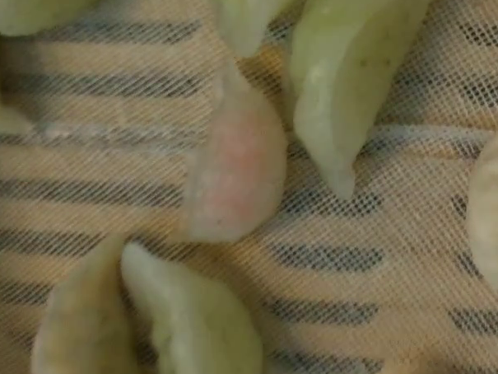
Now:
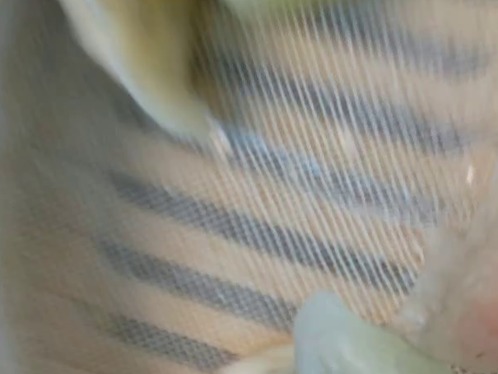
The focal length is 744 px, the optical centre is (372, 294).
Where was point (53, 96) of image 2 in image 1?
out of view
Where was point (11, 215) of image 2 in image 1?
out of view
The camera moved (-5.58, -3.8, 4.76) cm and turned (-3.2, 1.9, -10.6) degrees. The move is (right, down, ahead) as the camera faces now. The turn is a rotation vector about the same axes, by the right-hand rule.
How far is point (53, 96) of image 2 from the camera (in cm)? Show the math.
Same point in image 1: out of view, so can't triangulate
Depth ≈ 14.2 cm
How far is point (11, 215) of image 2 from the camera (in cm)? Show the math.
Same point in image 1: out of view, so can't triangulate
Depth ≈ 14.5 cm
